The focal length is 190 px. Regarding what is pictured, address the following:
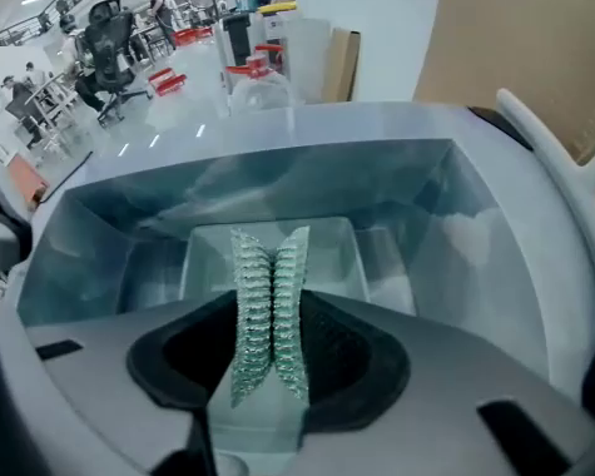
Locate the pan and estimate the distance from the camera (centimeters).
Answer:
(326,249), 20.3 centimeters

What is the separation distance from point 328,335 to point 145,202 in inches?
6.68

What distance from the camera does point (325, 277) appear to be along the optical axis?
19.7 centimetres

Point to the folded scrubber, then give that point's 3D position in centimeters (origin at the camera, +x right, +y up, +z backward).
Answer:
[267,306], at (-1.5, -3.6, -9.6)

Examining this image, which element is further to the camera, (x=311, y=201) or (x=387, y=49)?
(x=387, y=49)

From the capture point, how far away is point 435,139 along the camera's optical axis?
0.104m

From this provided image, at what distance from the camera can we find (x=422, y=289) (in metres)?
0.173

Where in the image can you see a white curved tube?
[556, 155]

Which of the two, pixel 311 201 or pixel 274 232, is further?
pixel 274 232

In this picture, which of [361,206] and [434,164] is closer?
[434,164]

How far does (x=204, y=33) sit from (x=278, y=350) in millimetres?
1188

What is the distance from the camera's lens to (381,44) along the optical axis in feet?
1.014

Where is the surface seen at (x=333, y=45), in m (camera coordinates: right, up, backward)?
(0.164, 0.713, -0.485)

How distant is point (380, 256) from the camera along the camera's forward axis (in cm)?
21.1

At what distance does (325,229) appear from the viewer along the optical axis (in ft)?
0.620

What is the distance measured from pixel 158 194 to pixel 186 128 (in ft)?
0.196

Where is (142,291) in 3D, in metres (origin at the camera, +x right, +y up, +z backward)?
(-0.179, -0.072, -0.181)

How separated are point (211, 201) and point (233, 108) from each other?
0.586 m

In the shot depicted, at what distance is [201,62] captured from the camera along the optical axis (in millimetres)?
586

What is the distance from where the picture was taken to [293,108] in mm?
121
